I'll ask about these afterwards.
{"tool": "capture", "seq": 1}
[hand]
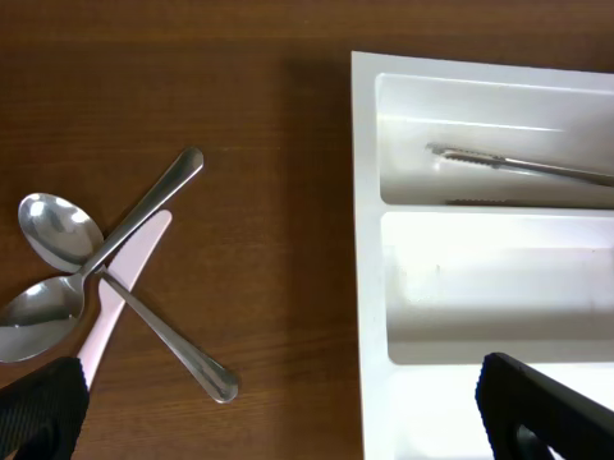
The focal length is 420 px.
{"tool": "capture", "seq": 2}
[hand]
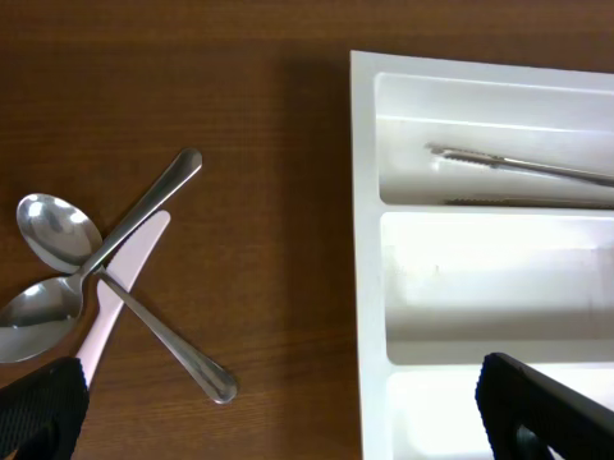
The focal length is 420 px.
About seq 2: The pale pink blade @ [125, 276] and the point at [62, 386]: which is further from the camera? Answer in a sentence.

The more distant is the pale pink blade @ [125, 276].

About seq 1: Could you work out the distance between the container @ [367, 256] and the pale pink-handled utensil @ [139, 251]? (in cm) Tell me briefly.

roughly 15.9 cm

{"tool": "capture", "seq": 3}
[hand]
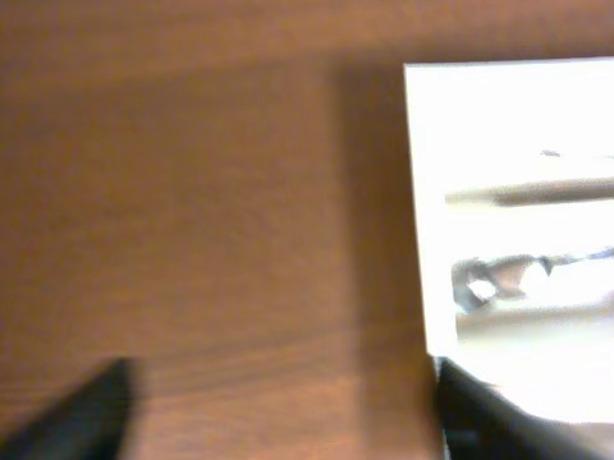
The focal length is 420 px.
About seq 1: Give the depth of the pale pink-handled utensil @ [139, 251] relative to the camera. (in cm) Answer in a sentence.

The depth is 28.8 cm.

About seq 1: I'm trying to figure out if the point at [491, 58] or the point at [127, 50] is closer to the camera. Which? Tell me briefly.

The point at [127, 50], it seems.

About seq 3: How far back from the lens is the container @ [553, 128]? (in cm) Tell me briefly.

Depth: 37.0 cm.

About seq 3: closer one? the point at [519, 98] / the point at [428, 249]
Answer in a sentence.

The closer one is the point at [428, 249].

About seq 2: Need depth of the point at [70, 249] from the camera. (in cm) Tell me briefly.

Close to 27.5 cm.

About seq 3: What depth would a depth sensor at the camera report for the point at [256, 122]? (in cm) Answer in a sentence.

That's 34.5 cm.

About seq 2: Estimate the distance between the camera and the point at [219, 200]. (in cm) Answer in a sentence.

The camera is 30.9 cm from the point at [219, 200].

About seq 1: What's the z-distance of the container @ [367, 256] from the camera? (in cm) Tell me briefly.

Close to 26.5 cm.

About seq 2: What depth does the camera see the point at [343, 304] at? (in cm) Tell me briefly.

30.7 cm, roughly.

